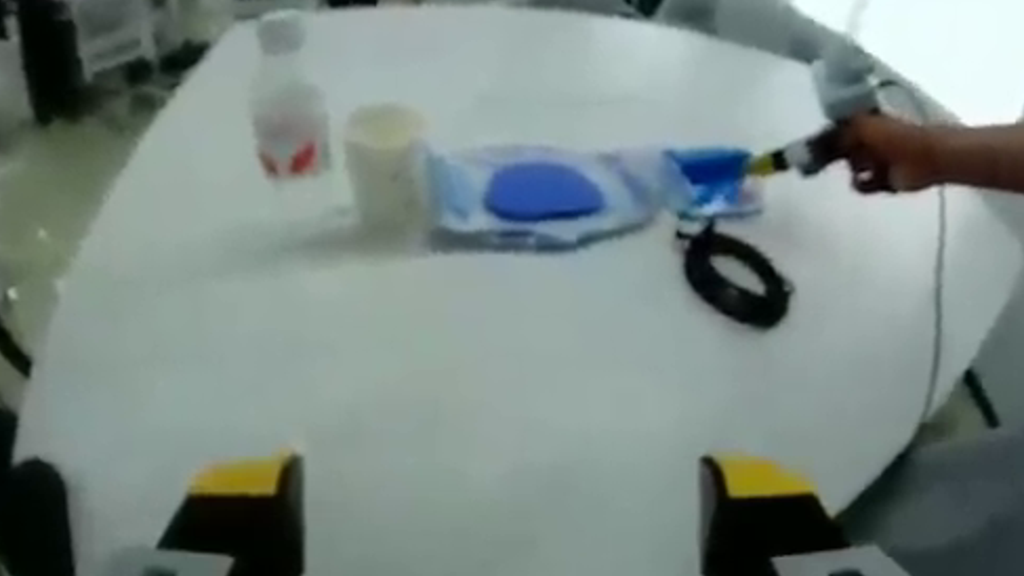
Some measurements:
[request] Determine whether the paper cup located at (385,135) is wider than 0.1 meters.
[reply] no
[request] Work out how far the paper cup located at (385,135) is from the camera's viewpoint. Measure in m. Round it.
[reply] Estimated at 0.32 meters.
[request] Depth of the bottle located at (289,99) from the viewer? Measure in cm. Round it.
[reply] It's about 26 centimeters away.
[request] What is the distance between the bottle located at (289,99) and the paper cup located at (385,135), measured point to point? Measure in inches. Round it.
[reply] I get 3 inches.
